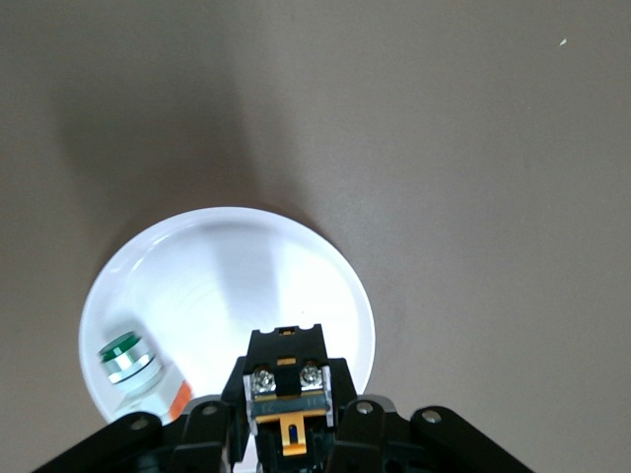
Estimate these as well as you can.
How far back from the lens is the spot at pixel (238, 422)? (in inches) Depth: 4.9 inches.
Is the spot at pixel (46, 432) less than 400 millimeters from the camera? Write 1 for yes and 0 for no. 1
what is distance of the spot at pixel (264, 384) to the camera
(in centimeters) Roughly 12.3 centimeters from the viewpoint.
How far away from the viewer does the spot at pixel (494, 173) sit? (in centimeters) 25.8 centimeters or so.
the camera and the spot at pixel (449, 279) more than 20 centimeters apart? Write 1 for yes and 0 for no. 1
